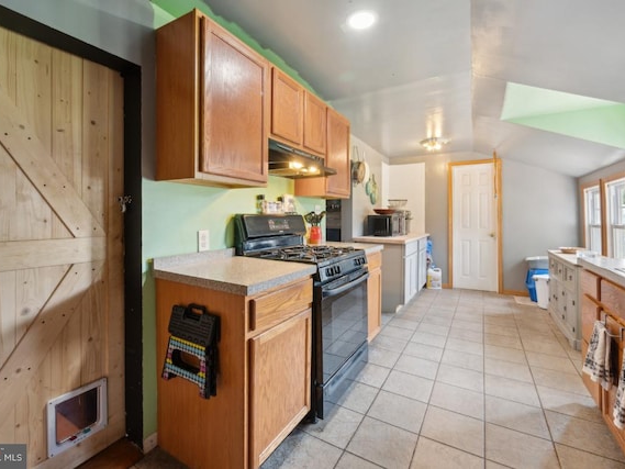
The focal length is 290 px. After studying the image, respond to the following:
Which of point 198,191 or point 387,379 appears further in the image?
point 387,379

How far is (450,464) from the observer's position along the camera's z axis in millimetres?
1422

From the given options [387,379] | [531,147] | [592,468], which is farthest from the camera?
[531,147]

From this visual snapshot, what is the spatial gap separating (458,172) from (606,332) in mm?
3925

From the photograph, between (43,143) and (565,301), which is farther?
(565,301)

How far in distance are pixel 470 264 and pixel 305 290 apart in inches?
168

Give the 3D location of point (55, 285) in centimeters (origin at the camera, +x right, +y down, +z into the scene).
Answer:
(-115, 23, 128)

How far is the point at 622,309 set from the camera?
4.61ft

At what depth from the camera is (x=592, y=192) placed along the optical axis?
3.93m

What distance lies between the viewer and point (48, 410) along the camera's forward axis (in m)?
1.26

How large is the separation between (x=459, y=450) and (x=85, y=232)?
2132 mm

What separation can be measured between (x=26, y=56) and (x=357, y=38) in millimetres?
1742

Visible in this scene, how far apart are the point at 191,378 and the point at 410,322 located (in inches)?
106

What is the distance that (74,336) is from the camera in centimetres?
134

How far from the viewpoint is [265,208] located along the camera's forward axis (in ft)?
7.51

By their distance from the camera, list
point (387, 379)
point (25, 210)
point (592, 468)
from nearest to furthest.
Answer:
point (25, 210) → point (592, 468) → point (387, 379)

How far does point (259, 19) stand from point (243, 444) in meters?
2.22

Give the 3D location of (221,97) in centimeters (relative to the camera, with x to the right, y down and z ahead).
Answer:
(-46, -70, 147)

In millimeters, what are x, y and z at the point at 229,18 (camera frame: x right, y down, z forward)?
(-506, -1303, 1754)

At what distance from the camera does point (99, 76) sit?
1.40m

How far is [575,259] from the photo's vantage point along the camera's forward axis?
296 centimetres

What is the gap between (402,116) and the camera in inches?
133

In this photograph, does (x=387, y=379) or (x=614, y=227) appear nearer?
(x=387, y=379)
